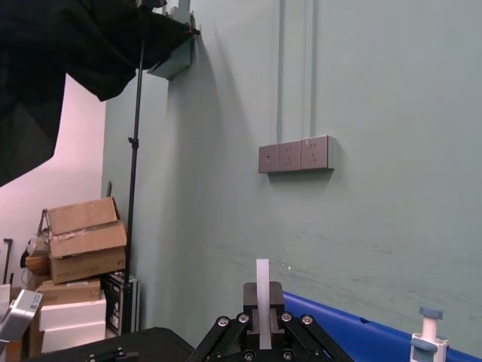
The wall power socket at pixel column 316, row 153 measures 8.7 centimetres across.
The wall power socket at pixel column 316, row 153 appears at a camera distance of 79.5 centimetres.
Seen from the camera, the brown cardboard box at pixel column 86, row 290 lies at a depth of 165.4 centimetres.
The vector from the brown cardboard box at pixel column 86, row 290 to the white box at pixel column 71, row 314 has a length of 13.6 centimetres.
